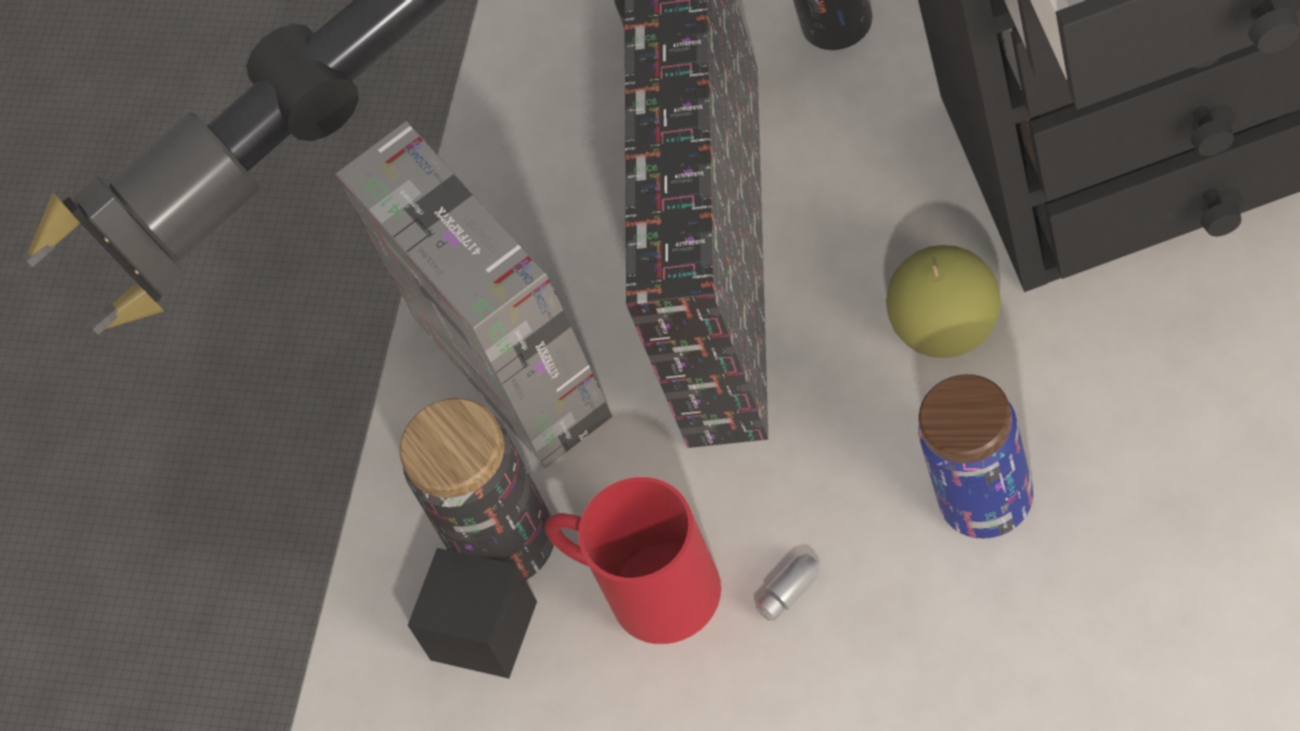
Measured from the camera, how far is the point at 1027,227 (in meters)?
2.178

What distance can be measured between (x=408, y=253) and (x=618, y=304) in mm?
231

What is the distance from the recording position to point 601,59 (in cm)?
241.6

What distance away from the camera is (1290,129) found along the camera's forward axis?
215.0cm

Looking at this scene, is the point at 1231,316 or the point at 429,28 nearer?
the point at 1231,316

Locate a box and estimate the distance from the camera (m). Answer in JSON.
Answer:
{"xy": [696, 214], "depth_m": 2.092}

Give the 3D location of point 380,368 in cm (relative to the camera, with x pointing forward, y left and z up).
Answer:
(306.5, 25.3, -0.3)

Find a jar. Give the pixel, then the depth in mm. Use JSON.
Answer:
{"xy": [975, 456], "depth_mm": 2061}

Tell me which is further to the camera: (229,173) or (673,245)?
(229,173)

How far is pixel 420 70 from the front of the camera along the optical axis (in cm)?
322.4

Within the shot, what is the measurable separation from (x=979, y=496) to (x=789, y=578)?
14.2cm

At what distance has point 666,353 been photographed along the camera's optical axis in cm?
212.6

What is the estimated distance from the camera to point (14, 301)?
3190mm

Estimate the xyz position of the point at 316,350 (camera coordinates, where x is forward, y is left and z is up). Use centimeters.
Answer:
(309.0, 31.6, 1.5)

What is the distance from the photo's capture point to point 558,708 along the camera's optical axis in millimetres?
2167

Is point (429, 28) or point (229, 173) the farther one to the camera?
point (429, 28)

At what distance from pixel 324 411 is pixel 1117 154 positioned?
113.4 cm

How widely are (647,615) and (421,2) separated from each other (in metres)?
0.455

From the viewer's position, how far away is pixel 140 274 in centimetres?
225.7
